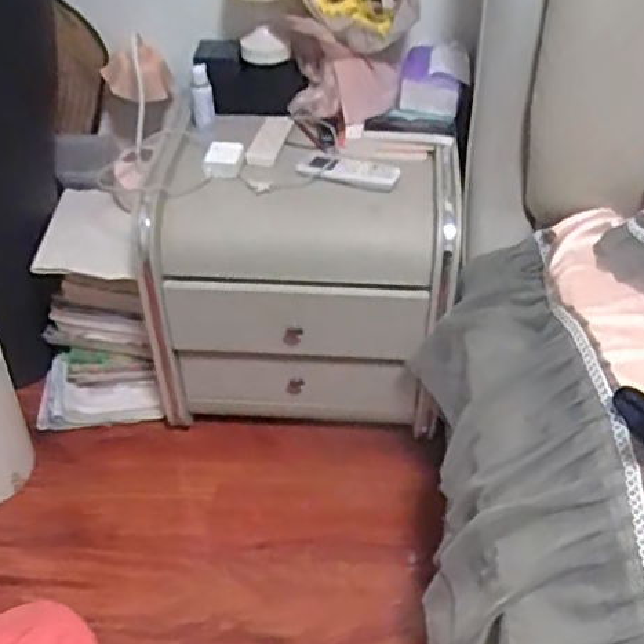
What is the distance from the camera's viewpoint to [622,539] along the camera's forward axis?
751mm

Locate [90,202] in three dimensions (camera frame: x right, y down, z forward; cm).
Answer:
(-38.7, -20.0, 134.2)

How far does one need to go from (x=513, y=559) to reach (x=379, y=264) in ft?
1.546

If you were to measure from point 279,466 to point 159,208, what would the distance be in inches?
18.57

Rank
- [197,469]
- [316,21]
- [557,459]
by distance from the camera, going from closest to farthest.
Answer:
[557,459]
[316,21]
[197,469]

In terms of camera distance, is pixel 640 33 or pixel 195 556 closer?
pixel 640 33

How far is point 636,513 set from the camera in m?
0.759

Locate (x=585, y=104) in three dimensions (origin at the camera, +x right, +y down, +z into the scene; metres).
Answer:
(0.361, -0.297, 1.111)

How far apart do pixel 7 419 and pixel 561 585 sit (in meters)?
0.854

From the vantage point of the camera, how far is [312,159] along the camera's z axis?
1.219 meters

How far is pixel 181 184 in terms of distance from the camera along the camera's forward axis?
3.891 feet

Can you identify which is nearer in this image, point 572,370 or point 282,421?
point 572,370

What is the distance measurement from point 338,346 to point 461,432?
26.9 cm

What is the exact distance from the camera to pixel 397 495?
1.286 meters

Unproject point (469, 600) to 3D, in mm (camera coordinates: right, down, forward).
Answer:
(166, 313, 879)

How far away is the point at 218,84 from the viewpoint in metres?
1.274

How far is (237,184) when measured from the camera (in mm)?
1189

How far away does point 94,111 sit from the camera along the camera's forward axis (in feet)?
4.517

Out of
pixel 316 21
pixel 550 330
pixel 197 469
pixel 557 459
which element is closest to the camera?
pixel 557 459

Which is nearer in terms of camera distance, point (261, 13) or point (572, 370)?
point (572, 370)

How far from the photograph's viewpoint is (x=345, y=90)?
127.4 centimetres

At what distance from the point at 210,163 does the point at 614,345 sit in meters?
0.634

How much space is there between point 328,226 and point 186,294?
9.33 inches
